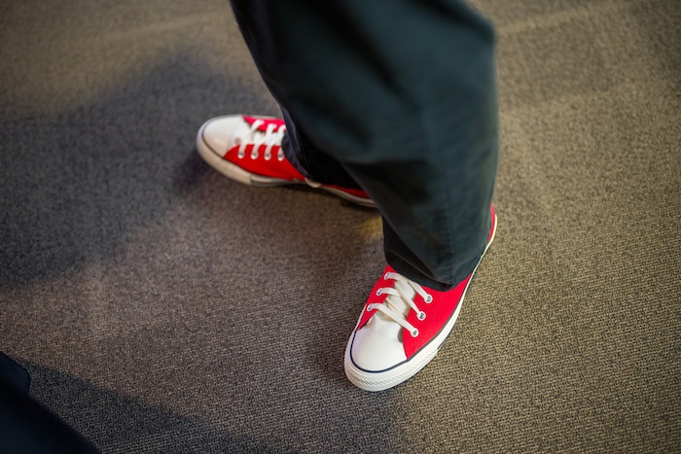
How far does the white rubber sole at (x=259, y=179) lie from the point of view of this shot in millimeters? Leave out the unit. 948
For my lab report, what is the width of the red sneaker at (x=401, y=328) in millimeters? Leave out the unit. 100
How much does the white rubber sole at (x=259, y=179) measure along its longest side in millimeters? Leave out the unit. 251
